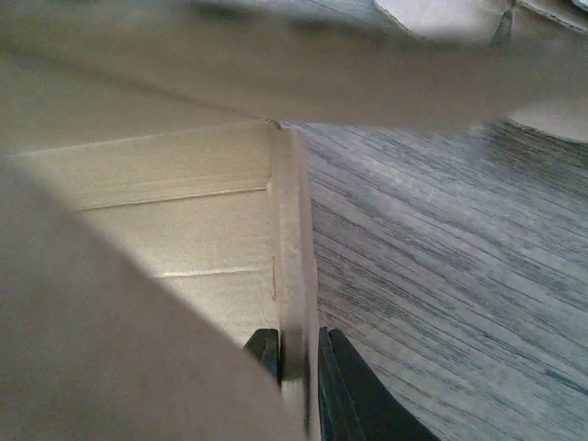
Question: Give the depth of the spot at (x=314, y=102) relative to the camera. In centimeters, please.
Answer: about 15.5 cm

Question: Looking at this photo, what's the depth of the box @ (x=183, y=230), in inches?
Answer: about 6.1 in

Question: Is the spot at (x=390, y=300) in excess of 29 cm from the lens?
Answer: no

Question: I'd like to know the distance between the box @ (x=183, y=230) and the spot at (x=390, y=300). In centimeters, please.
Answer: about 9.0 cm

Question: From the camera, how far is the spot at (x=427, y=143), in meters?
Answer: about 0.142 m

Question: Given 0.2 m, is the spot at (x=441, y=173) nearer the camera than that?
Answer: yes

